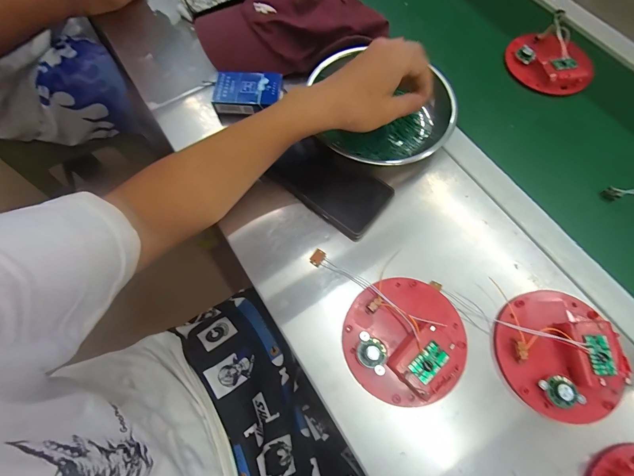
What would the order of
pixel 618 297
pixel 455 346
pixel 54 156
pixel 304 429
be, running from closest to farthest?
pixel 455 346 < pixel 618 297 < pixel 304 429 < pixel 54 156

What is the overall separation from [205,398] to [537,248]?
0.451 m

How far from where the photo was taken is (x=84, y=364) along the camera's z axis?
401 millimetres

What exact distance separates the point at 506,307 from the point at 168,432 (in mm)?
384

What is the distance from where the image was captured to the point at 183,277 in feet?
1.505

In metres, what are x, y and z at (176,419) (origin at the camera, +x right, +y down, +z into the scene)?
(-0.161, 0.208, 0.347)

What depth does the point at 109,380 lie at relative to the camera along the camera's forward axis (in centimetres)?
37.5

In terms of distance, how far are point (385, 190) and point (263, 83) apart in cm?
21.9

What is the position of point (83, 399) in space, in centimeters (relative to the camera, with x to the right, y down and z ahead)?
(-17.7, 12.2, 22.9)

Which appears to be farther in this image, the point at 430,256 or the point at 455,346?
the point at 430,256

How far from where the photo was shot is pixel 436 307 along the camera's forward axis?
0.319 metres

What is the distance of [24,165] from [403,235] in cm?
100.7

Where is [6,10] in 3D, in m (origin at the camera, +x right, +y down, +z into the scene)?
(-0.462, -0.338, 0.451)

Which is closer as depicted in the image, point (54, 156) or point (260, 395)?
point (260, 395)

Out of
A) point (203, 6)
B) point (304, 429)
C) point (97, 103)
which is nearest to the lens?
point (304, 429)

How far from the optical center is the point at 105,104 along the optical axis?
0.697 metres

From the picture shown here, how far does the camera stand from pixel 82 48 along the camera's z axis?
67.8 centimetres

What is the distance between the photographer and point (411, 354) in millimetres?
289

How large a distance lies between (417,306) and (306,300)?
0.386ft

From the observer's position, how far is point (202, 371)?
1.315 ft

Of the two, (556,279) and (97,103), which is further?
(97,103)

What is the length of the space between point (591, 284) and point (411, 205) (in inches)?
8.33

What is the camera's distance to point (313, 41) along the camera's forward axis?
422 mm
